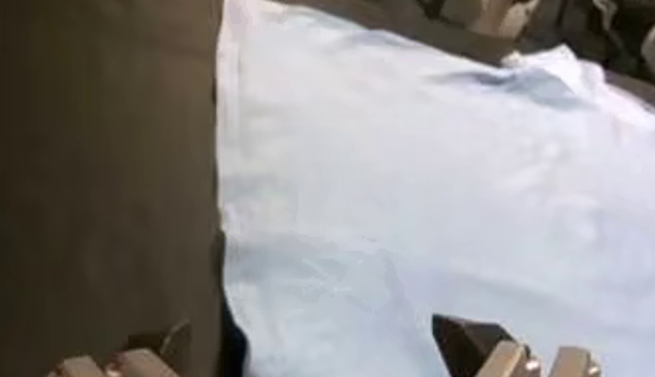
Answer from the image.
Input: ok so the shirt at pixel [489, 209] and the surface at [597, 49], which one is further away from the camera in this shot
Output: surface at [597, 49]
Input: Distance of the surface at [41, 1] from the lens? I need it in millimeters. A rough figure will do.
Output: 460
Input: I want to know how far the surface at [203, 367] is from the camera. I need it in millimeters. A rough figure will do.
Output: 287
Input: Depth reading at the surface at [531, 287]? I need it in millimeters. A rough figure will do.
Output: 418
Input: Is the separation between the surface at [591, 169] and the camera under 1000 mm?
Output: Yes
